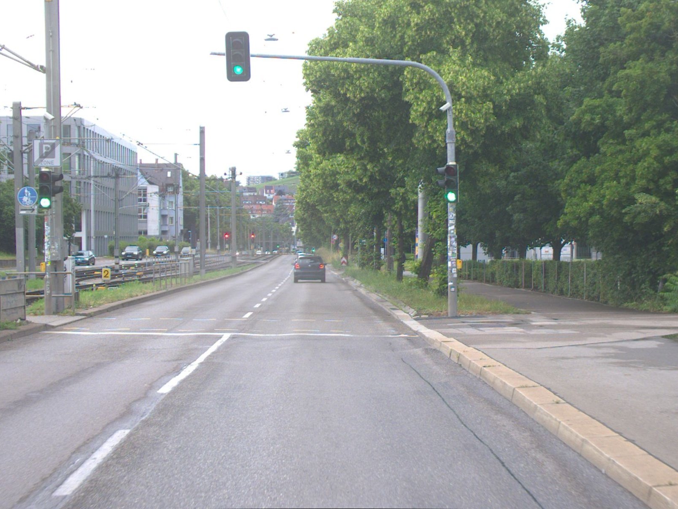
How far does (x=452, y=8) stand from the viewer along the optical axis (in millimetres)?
36533

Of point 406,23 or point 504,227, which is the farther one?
point 504,227

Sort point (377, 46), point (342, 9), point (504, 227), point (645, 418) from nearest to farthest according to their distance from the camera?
point (645, 418) < point (377, 46) < point (342, 9) < point (504, 227)

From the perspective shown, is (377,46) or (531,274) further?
(531,274)

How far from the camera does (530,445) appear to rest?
10857mm

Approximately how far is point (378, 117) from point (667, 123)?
919cm

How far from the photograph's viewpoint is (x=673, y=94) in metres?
33.4

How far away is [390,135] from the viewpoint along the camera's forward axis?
41.8 metres

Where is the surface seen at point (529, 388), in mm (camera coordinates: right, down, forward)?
(1793, 1254, 13685)

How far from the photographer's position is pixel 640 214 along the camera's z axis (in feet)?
110

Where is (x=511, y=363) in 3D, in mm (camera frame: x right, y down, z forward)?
(1988, 1251, 16779)

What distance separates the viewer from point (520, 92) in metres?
36.1

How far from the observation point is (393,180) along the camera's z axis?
194 ft

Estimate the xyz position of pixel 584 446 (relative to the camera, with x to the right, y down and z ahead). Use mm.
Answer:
(1770, 1373, 10498)

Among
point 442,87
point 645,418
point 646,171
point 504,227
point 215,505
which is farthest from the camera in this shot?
point 504,227

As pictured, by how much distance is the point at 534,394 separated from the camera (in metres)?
13.3

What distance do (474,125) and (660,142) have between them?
4.57 meters

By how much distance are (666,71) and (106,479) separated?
2552 cm

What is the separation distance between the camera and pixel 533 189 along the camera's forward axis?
50.9 m

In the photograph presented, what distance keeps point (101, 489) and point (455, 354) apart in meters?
12.0

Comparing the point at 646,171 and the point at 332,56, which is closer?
the point at 646,171

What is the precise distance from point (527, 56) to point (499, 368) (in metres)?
24.4

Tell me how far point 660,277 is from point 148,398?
70.8 ft
